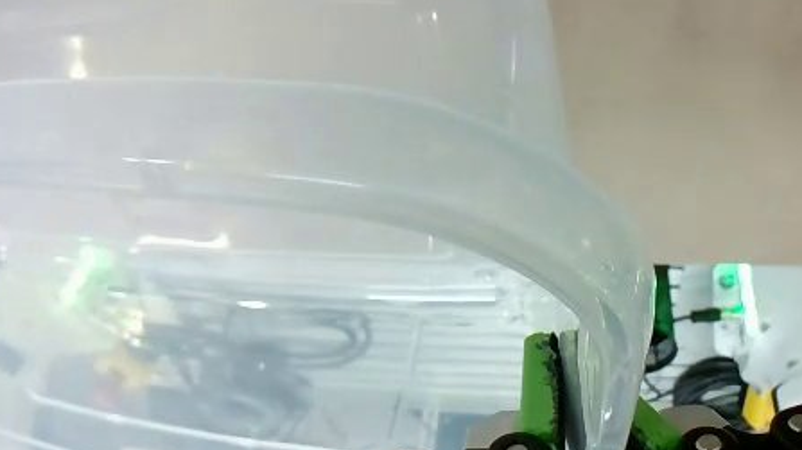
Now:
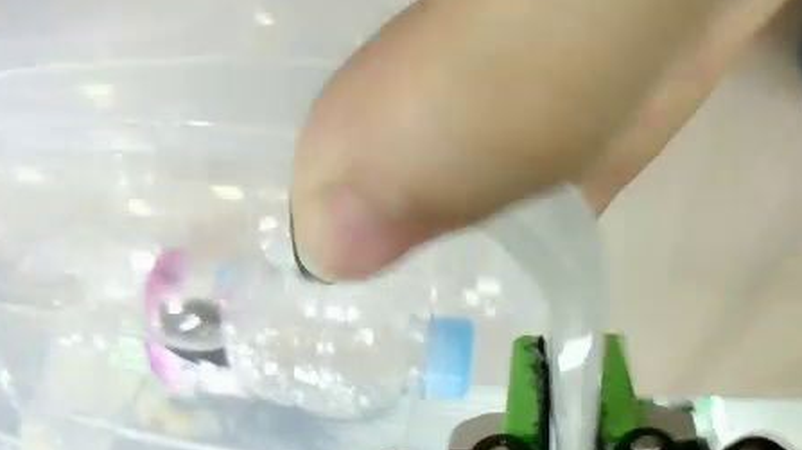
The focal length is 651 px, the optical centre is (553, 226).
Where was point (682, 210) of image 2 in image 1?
out of view
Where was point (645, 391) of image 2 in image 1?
[657, 249]
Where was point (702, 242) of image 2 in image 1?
out of view
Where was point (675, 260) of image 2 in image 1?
[683, 13]
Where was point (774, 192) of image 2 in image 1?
out of view
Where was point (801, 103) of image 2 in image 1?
out of view
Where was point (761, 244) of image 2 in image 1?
out of view
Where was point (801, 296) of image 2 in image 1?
out of view
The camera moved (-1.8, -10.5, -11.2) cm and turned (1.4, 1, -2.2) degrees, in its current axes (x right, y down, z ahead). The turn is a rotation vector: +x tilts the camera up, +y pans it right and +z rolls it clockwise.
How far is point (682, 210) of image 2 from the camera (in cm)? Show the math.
Match in image 1: out of view, so can't triangulate
Depth ≈ 35.6 cm
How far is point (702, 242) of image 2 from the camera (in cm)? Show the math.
Match in image 1: out of view, so can't triangulate
Depth ≈ 37.5 cm
